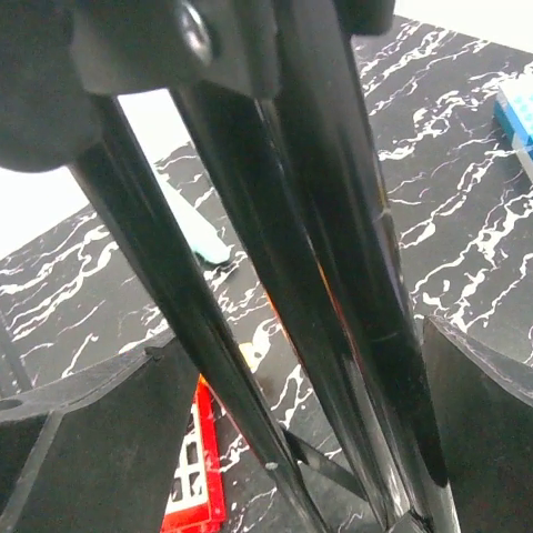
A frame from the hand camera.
So how far away from us is the silver screw at <195, 33> in this picture? Measure in millimetres.
Answer: Approximately 45 mm
Where does the silver screw at <195, 33> sit laterally compared with the fingertips? Measure in millimetres.
Answer: Left 11 mm
